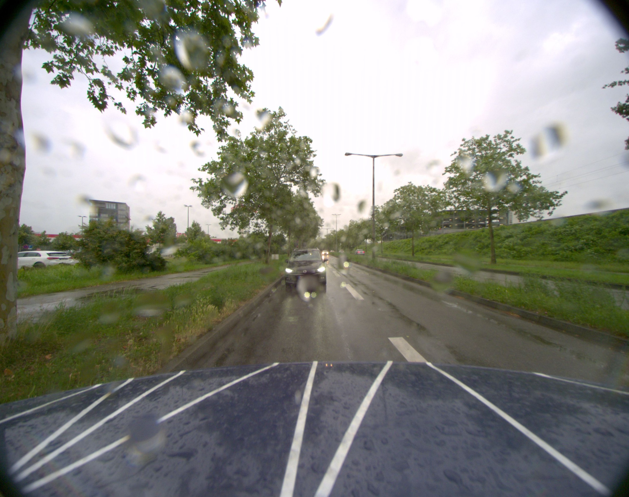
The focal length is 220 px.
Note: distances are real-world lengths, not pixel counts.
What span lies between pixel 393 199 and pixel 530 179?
2180 centimetres

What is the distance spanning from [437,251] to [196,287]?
4894cm

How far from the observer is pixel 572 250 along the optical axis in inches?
902

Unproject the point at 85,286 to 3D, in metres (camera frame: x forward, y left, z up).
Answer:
(9.64, 10.07, -1.54)

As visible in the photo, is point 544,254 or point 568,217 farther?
point 568,217

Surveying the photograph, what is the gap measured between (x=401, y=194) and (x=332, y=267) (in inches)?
735

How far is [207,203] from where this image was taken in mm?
13538

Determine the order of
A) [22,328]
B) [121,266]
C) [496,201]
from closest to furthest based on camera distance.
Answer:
[22,328], [121,266], [496,201]

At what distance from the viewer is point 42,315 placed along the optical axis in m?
2.96

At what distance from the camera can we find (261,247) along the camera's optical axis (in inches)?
1422

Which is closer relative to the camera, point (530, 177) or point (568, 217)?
point (530, 177)

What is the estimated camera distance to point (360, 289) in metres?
9.04

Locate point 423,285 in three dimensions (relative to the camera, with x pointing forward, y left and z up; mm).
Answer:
(8855, -4332, -1370)

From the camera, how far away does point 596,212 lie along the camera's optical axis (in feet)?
90.8

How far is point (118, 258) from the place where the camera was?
12719 mm

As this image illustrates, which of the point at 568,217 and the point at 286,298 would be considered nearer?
the point at 286,298

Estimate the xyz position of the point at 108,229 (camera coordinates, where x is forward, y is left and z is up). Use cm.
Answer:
(1298, 1218, 128)

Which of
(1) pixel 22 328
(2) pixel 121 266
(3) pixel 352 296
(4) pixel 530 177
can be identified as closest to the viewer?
(1) pixel 22 328

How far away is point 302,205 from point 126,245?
2179 centimetres

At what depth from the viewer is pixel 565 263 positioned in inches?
806

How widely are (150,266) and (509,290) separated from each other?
18747 mm

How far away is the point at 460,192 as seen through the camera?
21.1m

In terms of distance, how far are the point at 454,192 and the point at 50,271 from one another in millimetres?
30484
